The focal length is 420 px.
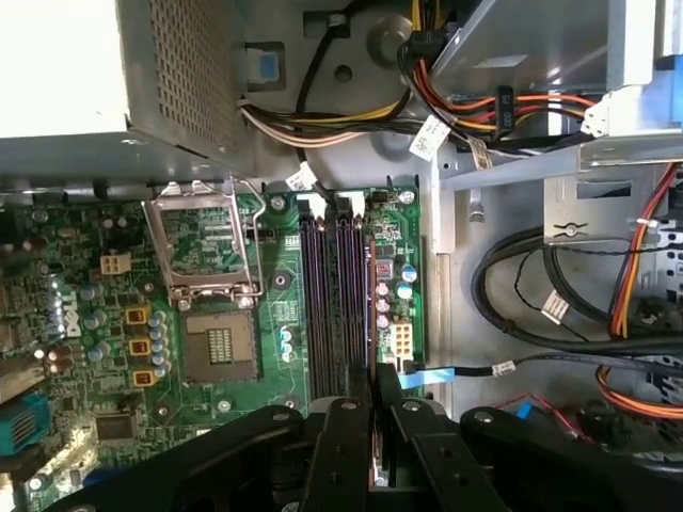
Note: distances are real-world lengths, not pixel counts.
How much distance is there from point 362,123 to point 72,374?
0.729 feet

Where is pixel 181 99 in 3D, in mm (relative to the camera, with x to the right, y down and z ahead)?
(-48, -49, 126)

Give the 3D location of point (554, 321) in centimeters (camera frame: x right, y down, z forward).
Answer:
(13.2, 3.8, 26.0)

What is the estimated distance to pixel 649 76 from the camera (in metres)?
0.087

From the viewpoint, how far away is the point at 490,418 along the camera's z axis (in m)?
0.109

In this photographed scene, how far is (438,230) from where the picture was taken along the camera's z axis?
24.5cm

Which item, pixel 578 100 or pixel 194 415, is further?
pixel 194 415

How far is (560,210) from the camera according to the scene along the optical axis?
0.197 metres

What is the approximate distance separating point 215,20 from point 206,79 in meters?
0.036

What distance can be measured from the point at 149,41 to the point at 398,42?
16.9cm

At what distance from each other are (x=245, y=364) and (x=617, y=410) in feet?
0.705

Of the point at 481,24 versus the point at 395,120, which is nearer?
the point at 481,24

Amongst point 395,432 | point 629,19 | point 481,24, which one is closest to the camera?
point 629,19

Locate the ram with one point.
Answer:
[372,320]

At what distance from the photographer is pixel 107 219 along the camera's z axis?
23.3cm

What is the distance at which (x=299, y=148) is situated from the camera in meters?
0.234

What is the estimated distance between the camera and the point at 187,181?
203 mm

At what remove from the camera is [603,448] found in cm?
22.5

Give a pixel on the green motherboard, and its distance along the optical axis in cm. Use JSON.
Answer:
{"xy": [96, 308], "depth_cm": 24.0}
